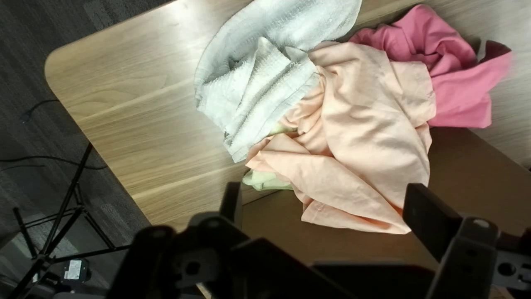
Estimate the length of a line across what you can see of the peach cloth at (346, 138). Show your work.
Real size ≈ 26.2 cm
Edge pixels: (320, 224), (375, 49)
Size in the image = √((375 − 320)² + (224 − 49)²) = 183 px
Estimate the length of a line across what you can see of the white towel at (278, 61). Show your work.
Real size ≈ 15.2 cm
Edge pixels: (232, 17), (308, 91)
Size in the image = √((308 − 232)² + (91 − 17)²) = 106 px
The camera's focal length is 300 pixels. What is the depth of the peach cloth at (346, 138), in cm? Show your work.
Distance = focal length × real size ÷ size in the image = 300 × 26.2 ÷ 183 = 43.0 cm
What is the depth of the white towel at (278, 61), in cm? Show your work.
Distance = focal length × real size ÷ size in the image = 300 × 15.2 ÷ 106 = 43.0 cm
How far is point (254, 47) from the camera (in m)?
0.396
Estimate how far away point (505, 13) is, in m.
0.444
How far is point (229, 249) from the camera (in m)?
0.096
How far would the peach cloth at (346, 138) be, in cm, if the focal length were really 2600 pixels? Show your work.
Distance = focal length × real size ÷ size in the image = 2600 × 26.2 ÷ 183 = 372.2 cm
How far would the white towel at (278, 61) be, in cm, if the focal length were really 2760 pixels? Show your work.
Distance = focal length × real size ÷ size in the image = 2760 × 15.2 ÷ 106 = 395.8 cm
